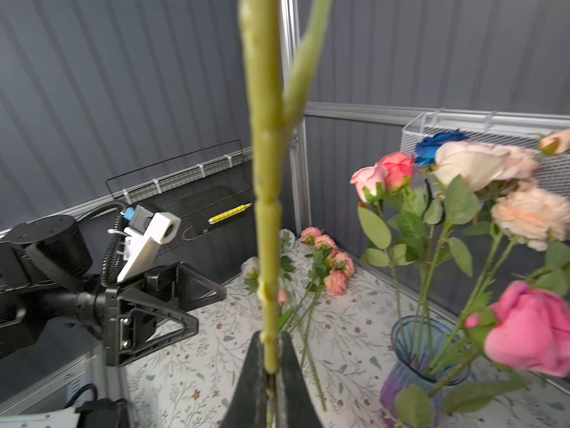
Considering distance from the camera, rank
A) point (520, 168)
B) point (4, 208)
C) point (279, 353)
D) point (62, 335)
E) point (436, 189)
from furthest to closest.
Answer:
point (62, 335) → point (4, 208) → point (436, 189) → point (520, 168) → point (279, 353)

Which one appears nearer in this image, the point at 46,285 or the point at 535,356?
the point at 535,356

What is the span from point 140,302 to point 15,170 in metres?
0.49

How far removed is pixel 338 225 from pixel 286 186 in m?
0.24

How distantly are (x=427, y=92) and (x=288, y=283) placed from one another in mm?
603

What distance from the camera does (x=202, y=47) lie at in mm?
587

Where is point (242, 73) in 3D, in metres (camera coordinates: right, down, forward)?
(-0.124, -0.378, 0.673)

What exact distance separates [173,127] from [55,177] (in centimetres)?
27.3

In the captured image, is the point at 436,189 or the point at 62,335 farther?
the point at 62,335

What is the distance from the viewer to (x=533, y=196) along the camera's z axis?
298mm

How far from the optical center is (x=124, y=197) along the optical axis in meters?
0.57

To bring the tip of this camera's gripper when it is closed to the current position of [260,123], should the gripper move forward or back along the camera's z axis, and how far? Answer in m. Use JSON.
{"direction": "back", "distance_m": 0.048}

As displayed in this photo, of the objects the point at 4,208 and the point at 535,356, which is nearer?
the point at 535,356

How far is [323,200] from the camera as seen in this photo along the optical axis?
0.91 m

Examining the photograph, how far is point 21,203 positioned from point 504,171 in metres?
0.82

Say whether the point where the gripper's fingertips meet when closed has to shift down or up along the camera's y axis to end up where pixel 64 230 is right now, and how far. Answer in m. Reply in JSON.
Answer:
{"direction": "up", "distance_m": 0.031}

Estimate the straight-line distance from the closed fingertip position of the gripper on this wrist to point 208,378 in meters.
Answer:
0.60

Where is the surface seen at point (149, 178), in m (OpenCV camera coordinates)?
(-0.355, -0.088, 0.606)

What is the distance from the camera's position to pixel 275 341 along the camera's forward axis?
71mm

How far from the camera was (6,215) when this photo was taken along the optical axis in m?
0.46

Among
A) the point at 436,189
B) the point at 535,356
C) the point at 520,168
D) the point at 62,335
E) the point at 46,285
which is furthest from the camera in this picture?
the point at 62,335

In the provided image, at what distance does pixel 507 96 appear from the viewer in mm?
425

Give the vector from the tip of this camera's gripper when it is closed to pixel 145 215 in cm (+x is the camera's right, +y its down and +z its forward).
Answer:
(-15.7, -4.6, 17.7)

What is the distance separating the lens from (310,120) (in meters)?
0.80

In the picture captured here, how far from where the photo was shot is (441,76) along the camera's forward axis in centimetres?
48.3

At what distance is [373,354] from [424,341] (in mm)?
224

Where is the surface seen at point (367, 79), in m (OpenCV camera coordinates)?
(0.203, -0.314, 0.599)
